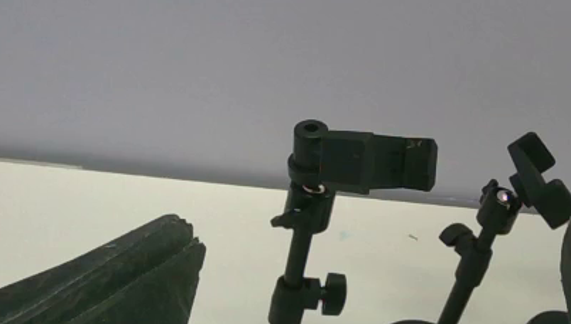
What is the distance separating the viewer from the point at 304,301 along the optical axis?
390 mm

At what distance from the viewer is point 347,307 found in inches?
23.36

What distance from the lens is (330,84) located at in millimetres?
692

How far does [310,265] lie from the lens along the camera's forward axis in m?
0.639

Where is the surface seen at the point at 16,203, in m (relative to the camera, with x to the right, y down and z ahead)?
(-0.254, 0.040, 0.645)

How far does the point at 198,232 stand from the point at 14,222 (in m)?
0.165

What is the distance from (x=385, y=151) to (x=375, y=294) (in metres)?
0.338

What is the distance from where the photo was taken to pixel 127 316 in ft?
0.387

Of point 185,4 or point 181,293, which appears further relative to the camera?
point 185,4

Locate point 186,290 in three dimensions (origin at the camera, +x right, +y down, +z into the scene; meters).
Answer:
(-0.022, 0.029, 0.147)

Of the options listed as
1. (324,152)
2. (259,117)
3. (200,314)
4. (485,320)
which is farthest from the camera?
(259,117)

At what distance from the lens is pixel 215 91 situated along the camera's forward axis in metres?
0.690

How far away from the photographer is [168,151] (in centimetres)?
72.8

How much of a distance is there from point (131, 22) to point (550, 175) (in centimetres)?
54.4

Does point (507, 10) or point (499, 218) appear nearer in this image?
point (499, 218)

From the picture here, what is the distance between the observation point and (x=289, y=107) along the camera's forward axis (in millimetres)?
706

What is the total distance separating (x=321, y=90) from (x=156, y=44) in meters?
0.178

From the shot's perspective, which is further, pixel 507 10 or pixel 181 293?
pixel 507 10

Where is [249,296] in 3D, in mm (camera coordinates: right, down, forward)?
(-31, 125, 587)

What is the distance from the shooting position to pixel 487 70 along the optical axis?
2.272ft

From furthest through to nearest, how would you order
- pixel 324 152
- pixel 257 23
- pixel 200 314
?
pixel 257 23, pixel 200 314, pixel 324 152

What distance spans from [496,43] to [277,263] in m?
0.345

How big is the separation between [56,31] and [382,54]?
32.9 cm
